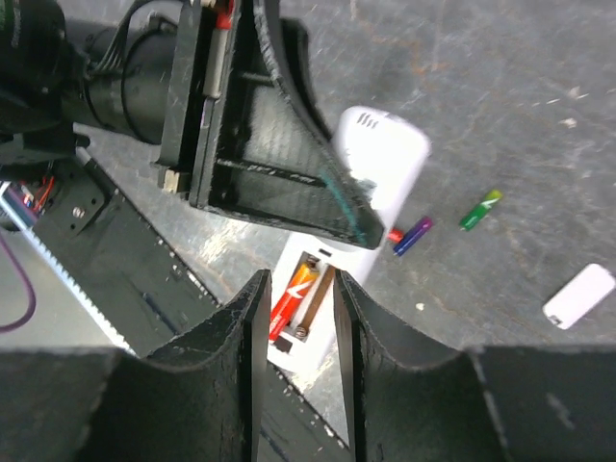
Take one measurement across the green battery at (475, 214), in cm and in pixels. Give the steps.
Real span ≈ 4.4 cm
Edge pixels: (463, 228), (499, 191)
Span in the image = √((499 - 463)² + (228 - 191)²) = 52 px
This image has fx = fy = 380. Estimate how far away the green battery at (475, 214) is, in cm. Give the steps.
Distance from the camera = focal length · real span / span in the image = 380 · 4.4 / 52 = 32.2 cm
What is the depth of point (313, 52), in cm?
35.6
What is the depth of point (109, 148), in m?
0.411
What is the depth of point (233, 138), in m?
0.170
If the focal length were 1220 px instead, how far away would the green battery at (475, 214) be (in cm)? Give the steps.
Distance from the camera = focal length · real span / span in the image = 1220 · 4.4 / 52 = 103.2 cm
